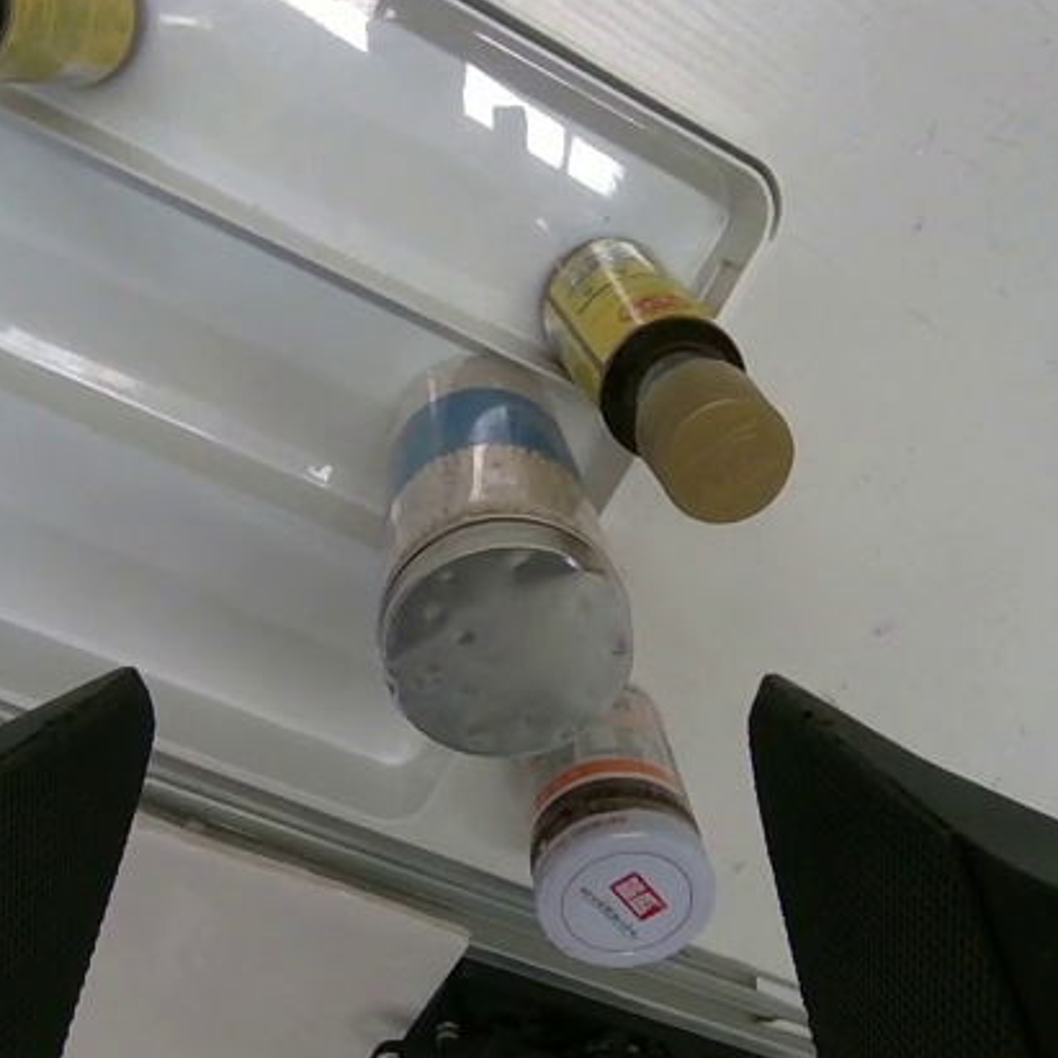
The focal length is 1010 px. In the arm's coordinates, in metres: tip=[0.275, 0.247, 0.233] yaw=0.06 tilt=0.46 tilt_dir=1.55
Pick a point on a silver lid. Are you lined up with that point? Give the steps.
Silver lid: pixel (508, 616)
Going straight down, the gripper lands at: (447, 472)
Gap right in the picture ≈ 0.013 m
Gap up in the picture ≈ -0.020 m
Picture right, in the arm's axes = (cos(yaw), sin(yaw)) = (cos(0.06), sin(0.06)) = (0.998, 0.060)
Picture up, in the arm's axes = (-sin(yaw), cos(yaw)) = (-0.060, 0.998)
Move = gap right × picture right + gap up × picture up = 0.013 × (0.998, 0.060) + (-0.020) × (-0.060, 0.998) = (0.014, -0.019) m
Target = tip + move = (0.275, 0.247) + (0.014, -0.019) = (0.289, 0.228) m
Length of the move = √(0.014² + (-0.019)²) = 0.024 m
Lined up (within 0.02 m)? 0.024 ≥ 0.02, so no
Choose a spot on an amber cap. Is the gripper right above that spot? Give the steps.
Amber cap: pixel (714, 438)
Going straight down, the gripper lands at: (447, 472)
Gap right in the picture ≈ 0.053 m
Gap up in the picture ≈ 0.020 m
Picture right, in the arm's axes = (cos(yaw), sin(yaw)) = (cos(0.06), sin(0.06)) = (0.998, 0.060)
Picture up, in the arm's axes = (-sin(yaw), cos(yaw)) = (-0.060, 0.998)
Move = gap right × picture right + gap up × picture up = 0.053 × (0.998, 0.060) + 0.020 × (-0.060, 0.998) = (0.052, 0.023) m
Target = tip + move = (0.275, 0.247) + (0.052, 0.023) = (0.327, 0.270) m
Length of the move = √(0.052² + 0.023²) = 0.057 m
Lined up (within 0.02 m)? 0.057 ≥ 0.02, so no
